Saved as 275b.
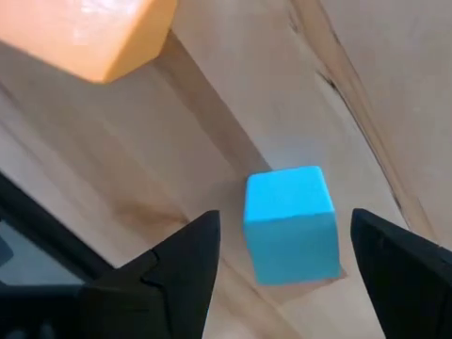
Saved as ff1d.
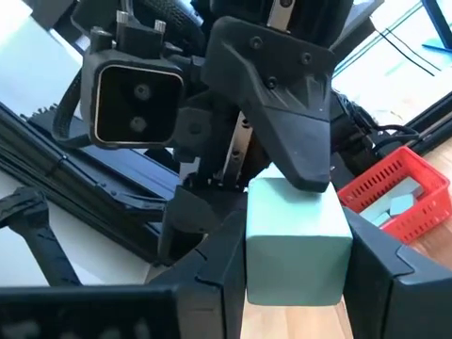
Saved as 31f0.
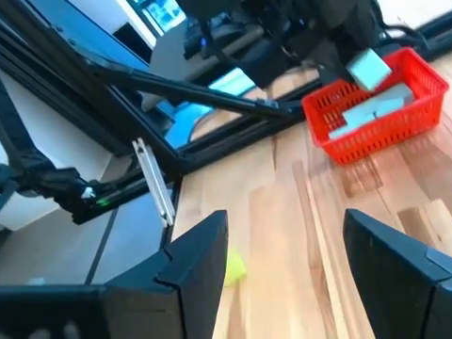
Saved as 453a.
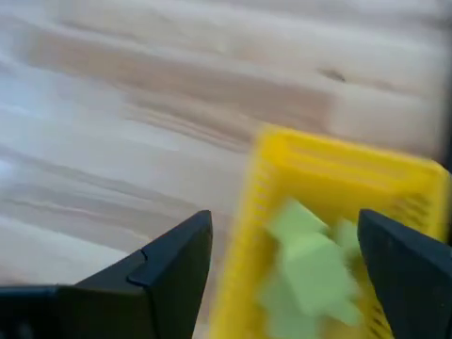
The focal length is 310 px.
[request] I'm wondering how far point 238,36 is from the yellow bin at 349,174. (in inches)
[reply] 5.9
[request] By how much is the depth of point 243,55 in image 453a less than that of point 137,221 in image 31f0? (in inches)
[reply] 77.5
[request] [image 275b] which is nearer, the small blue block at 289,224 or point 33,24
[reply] point 33,24
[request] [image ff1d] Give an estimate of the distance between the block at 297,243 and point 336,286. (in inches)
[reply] 0.8
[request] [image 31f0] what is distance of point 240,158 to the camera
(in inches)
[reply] 20.6
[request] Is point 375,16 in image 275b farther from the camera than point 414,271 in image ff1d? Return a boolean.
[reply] True
